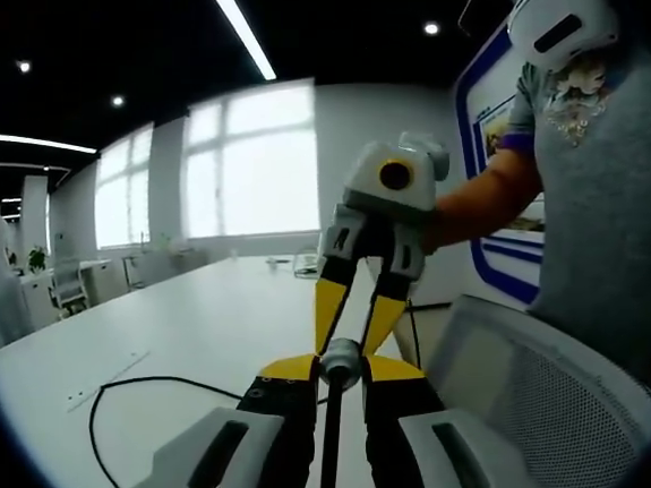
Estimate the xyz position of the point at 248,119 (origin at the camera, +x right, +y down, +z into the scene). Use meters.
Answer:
(-0.995, -1.583, 2.652)

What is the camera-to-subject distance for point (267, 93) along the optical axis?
2585mm

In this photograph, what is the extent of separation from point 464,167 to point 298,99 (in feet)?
6.90

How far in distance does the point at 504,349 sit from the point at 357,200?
245 mm

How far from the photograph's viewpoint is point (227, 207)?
9.080 feet

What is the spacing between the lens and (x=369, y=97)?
236.5 cm

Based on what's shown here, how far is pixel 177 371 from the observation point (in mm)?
371

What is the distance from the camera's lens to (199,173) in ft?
9.23

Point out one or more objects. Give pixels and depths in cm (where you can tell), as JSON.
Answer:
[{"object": "cable", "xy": [328, 451]}, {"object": "gland", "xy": [339, 364], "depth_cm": 10.8}]

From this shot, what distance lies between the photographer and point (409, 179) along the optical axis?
0.18 m

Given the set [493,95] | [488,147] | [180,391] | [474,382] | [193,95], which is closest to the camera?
[474,382]

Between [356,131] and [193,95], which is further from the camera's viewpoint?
[193,95]

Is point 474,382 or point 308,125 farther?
point 308,125

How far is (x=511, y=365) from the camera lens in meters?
0.19

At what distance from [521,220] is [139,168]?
16.209 ft

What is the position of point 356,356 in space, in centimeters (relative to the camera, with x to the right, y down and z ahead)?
(1.5, 5.8, 11.4)

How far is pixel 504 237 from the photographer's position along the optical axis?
61.94 inches

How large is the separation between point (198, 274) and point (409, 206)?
1.51 m
